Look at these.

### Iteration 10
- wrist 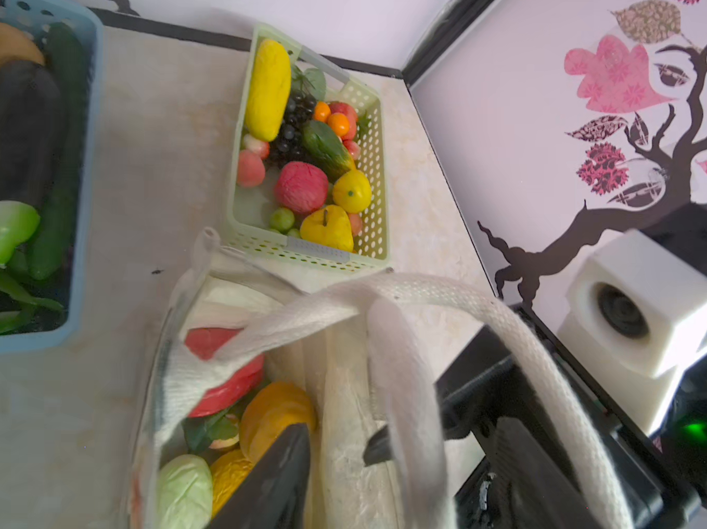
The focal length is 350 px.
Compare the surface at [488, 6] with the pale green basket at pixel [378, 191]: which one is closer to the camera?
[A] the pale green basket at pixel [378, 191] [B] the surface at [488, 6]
A
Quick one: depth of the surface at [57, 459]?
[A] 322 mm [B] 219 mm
A
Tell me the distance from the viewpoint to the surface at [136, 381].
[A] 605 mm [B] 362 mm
B
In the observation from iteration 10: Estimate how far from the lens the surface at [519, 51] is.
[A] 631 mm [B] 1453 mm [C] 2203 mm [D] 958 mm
A
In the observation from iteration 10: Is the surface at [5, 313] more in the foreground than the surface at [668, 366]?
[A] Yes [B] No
B

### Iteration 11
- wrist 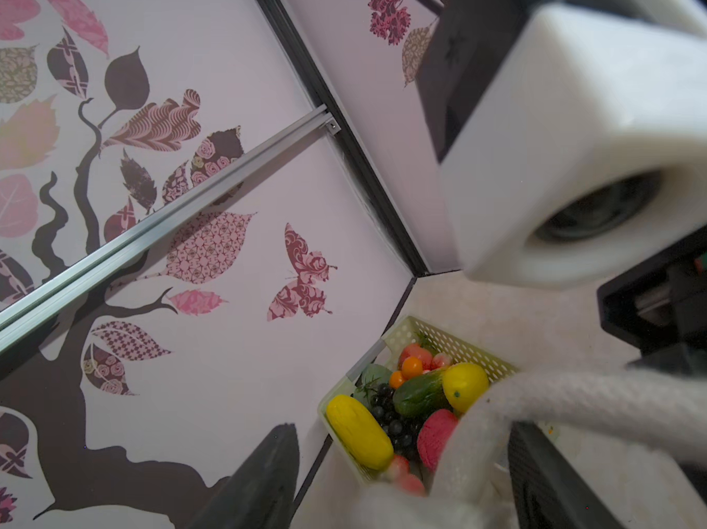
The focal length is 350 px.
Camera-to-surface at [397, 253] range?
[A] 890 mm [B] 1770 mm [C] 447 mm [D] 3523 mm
A
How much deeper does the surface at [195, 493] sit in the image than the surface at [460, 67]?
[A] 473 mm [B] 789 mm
A
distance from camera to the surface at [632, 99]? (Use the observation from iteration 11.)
32 mm
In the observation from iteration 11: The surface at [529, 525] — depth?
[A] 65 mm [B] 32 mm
A
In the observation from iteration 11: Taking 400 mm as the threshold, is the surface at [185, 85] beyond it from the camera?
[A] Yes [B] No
A
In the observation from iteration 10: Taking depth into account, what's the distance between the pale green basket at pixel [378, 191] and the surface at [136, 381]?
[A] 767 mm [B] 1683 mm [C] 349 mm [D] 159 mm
C
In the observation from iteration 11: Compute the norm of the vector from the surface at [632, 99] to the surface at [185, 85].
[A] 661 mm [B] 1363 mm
A
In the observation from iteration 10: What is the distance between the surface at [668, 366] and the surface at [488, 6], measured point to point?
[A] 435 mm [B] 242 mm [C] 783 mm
C
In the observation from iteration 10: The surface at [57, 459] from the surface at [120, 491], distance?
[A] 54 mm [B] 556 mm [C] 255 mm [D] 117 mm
A
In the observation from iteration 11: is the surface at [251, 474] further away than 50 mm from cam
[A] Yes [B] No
A
